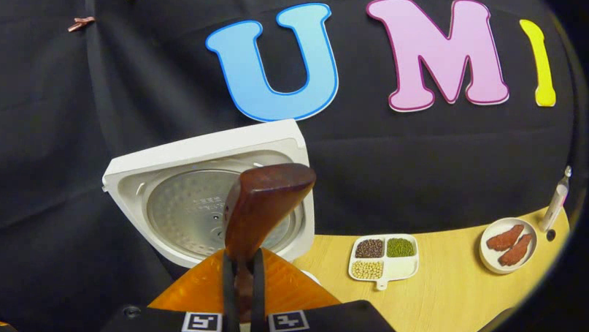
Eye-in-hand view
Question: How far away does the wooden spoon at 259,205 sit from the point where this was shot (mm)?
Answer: Seen from the camera, the wooden spoon at 259,205 lies at a depth of 89 millimetres.

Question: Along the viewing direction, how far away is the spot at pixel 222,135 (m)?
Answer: The spot at pixel 222,135 sits 0.230 metres from the camera.

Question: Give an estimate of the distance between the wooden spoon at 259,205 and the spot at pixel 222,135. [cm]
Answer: The real-world distance between the wooden spoon at 259,205 and the spot at pixel 222,135 is approximately 16.2 centimetres.

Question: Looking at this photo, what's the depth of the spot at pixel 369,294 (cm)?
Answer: The camera sees the spot at pixel 369,294 at a depth of 40.6 centimetres.

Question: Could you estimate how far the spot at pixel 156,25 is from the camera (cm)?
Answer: The depth of the spot at pixel 156,25 is 46.9 centimetres.

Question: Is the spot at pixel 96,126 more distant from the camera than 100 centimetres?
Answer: No.

